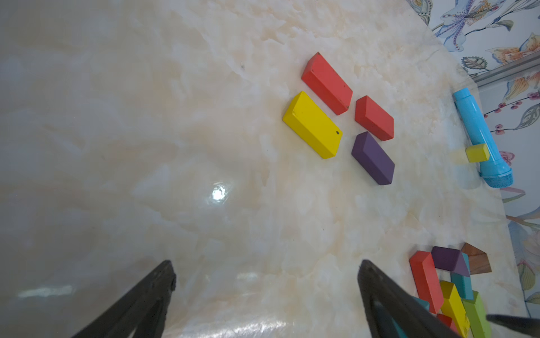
How far is the purple brick @ (372,157) laterally from where the fingertips are?
Right 12.0 cm
At what distance from the camera does the purple brick @ (372,157) appear?
21.4 cm
